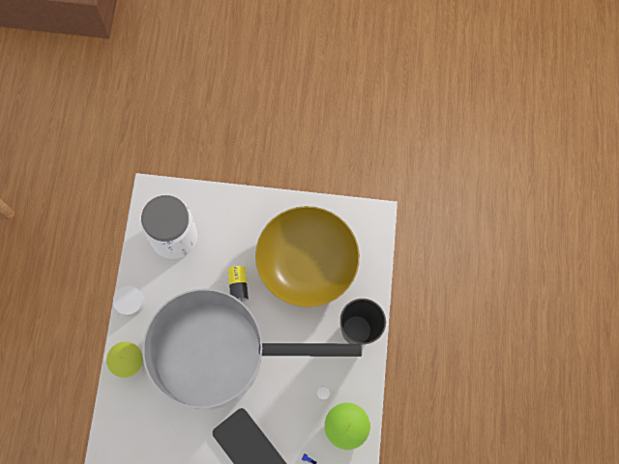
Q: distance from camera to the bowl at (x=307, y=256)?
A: 4.6 feet
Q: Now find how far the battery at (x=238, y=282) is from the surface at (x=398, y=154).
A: 4.2 feet
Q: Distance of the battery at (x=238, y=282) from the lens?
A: 4.5 feet
